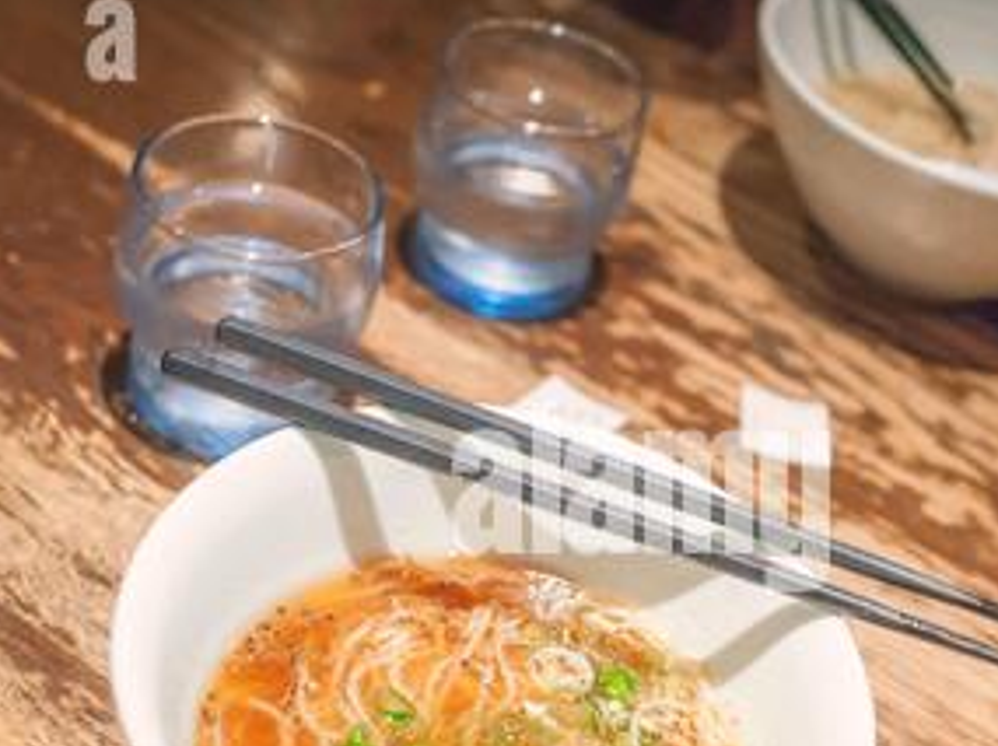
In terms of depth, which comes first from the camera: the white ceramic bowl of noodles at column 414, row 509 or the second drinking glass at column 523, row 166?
the white ceramic bowl of noodles

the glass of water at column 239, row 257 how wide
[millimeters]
69 millimeters

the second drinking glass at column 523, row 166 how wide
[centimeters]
6.3 centimeters

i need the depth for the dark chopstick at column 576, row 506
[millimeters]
574 millimeters

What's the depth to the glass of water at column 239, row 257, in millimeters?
625 millimeters

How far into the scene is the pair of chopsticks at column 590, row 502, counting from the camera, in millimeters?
572 millimeters

